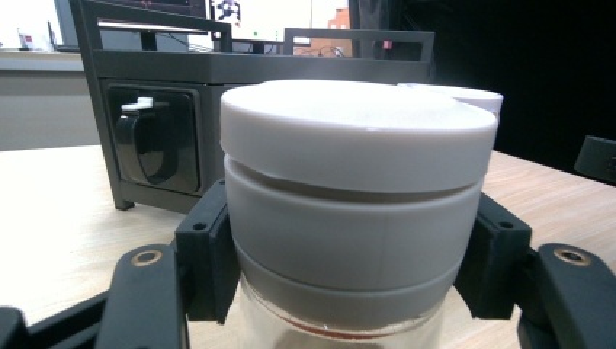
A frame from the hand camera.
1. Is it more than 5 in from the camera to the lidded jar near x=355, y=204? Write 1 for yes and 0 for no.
0
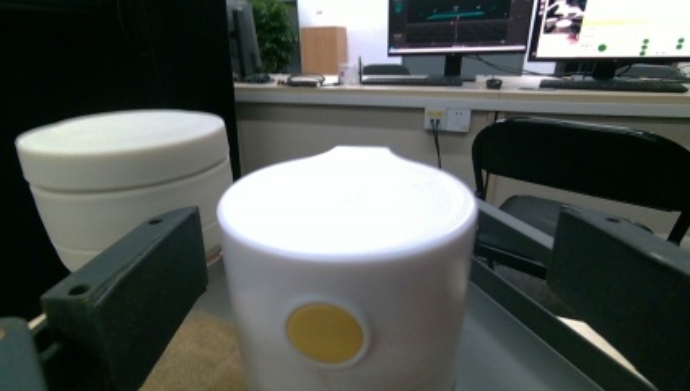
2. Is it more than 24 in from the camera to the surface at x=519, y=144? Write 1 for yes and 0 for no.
1
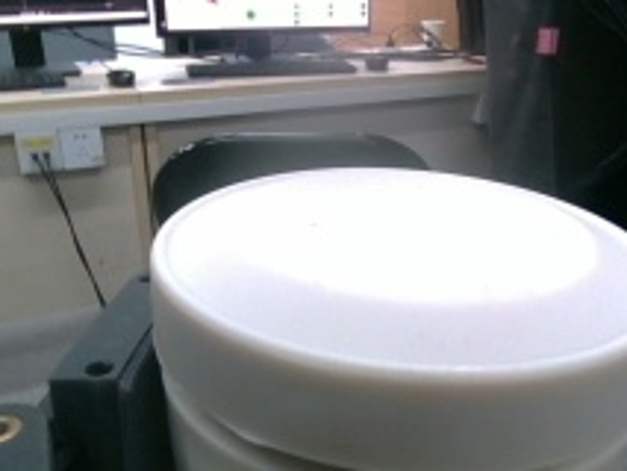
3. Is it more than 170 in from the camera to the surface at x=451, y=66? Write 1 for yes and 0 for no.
0
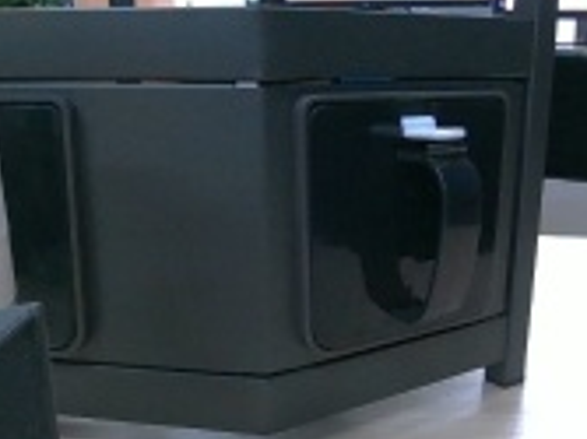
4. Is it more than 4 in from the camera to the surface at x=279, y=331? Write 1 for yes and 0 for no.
1
